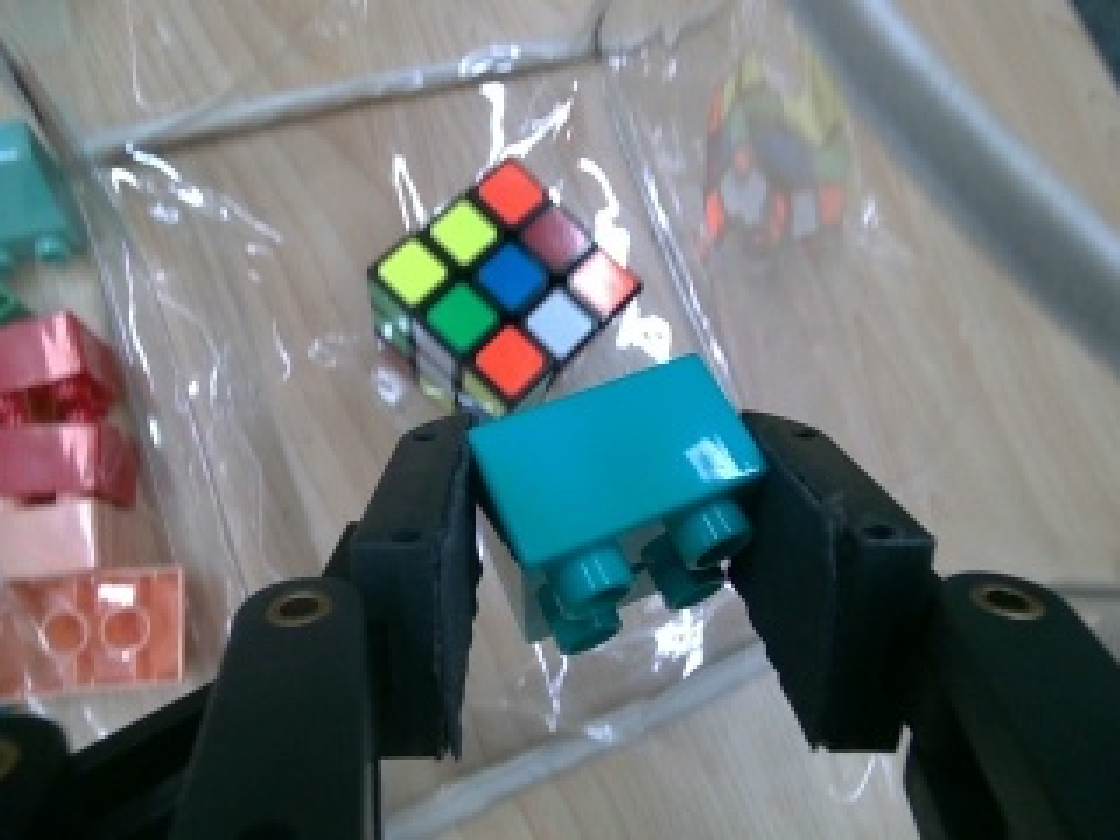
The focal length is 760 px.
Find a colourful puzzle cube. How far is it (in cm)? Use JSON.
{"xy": [498, 288], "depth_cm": 21.1}
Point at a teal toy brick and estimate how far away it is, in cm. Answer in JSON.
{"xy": [610, 477], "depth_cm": 8.8}
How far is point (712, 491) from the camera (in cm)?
8.7
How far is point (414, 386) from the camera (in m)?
0.260
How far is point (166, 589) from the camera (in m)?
0.211
